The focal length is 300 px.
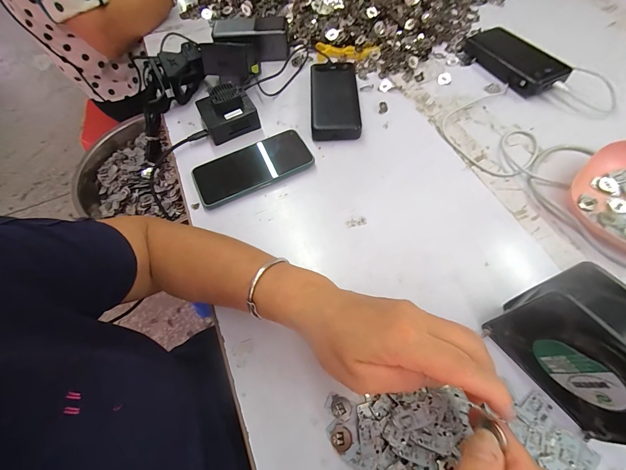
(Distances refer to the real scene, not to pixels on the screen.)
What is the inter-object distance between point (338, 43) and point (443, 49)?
18.9cm

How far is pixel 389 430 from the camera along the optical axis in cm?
24.7

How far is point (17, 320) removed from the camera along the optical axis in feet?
0.641

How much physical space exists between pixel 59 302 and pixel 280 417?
205mm

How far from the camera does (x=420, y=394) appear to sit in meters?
0.254

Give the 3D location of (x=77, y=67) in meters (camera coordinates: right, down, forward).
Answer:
(-0.569, -0.403, 0.717)

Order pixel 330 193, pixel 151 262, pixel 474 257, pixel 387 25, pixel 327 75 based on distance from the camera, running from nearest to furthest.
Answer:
pixel 151 262 < pixel 474 257 < pixel 330 193 < pixel 327 75 < pixel 387 25

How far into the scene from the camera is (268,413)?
280 millimetres

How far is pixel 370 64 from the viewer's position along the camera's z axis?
1.710 feet

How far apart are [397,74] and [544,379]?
1.554 feet

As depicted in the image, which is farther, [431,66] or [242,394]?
[431,66]

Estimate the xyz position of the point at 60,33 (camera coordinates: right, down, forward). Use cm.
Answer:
(-55.5, -44.4, 65.3)

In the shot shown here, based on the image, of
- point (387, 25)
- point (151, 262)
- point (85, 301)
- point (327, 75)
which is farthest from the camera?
point (387, 25)

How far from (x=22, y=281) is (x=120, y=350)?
88mm

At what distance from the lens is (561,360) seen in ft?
0.771

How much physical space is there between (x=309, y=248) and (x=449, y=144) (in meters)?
0.258

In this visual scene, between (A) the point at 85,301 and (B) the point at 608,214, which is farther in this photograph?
(B) the point at 608,214

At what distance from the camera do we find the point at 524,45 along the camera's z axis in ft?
1.591

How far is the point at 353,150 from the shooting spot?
1.418 feet

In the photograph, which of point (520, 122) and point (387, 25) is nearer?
point (520, 122)

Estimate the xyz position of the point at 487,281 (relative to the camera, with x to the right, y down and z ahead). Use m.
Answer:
(0.191, 0.051, 0.326)

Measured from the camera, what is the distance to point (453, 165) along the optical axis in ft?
1.343

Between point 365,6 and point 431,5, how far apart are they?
0.464 ft
